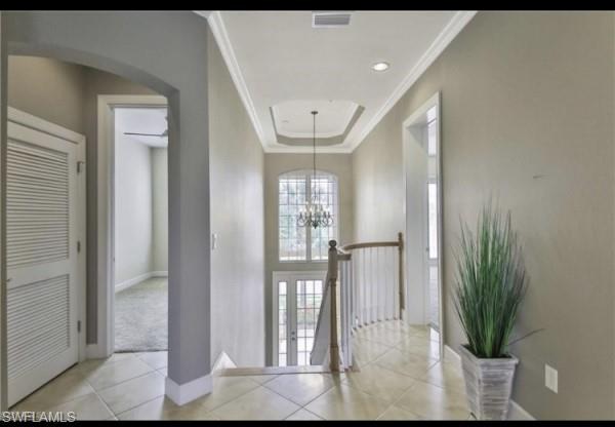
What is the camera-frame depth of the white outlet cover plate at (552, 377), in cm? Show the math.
Edges: (546, 364), (557, 393)
True size across the view: about 16.8 cm
Size in pixels = sqrt((557 - 546)^2 + (393 - 364)^2) = 31 px
Focal length: about 310 px
Distance from the camera = focal length * true size / size in pixels = 310 * 16.8 / 31 = 168.0 cm
